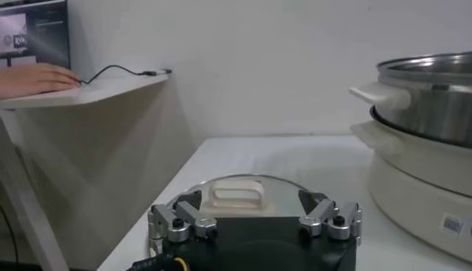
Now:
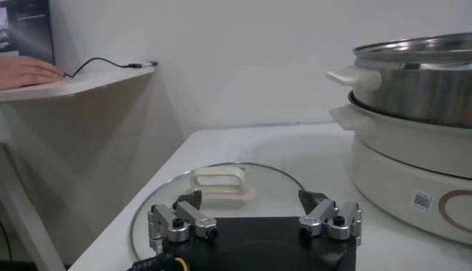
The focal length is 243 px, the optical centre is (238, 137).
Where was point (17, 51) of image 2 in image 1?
[34, 57]
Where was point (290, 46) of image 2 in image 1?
[306, 57]
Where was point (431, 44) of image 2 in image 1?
[457, 61]
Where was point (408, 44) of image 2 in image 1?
[432, 60]
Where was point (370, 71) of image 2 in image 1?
[398, 90]
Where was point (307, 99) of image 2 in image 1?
[321, 110]
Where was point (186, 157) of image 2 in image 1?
[199, 166]
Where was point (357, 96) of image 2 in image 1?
[380, 113]
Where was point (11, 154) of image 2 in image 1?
[22, 156]
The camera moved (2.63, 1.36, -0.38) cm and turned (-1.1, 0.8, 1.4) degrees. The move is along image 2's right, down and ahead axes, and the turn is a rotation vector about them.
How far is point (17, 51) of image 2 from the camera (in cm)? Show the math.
Same point in image 1: (34, 57)
Lens distortion: small
With the camera's turn undone = (34, 57) rotated by (1.1, -0.8, -1.4) degrees = (25, 56)
Disparity in x = 25 - 17 = 8 px, too small to triangulate
Estimated depth: about 74.0 cm
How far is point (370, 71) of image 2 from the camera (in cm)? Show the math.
Same point in image 1: (398, 90)
Lens distortion: small
With the camera's turn undone = (398, 90) rotated by (1.1, -0.8, -1.4) degrees = (393, 82)
Disparity in x = 393 - 370 = 23 px
Pixels from centre = 393 - 238 = 155 px
Depth = (focal length * move right - pixels from centre * move ahead) / disparity = (243 * 2.63 - 155 * (-0.38)) / 23 = (639.09 - (-58.9)) / 23 = 697.99 / 23 = 30.3 cm
